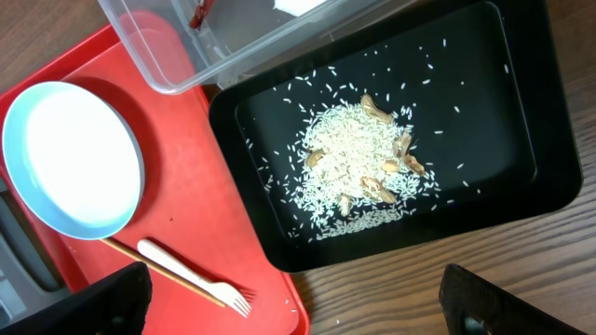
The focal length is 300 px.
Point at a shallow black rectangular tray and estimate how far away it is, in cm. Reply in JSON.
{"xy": [507, 136], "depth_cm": 26.2}
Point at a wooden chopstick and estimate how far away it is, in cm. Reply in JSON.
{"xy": [108, 241], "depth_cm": 37.5}
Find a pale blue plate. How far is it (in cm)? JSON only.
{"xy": [73, 158], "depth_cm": 35.8}
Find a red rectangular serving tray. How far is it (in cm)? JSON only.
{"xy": [191, 217], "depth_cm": 34.7}
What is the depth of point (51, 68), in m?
0.325
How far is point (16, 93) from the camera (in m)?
0.346
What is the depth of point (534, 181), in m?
0.266
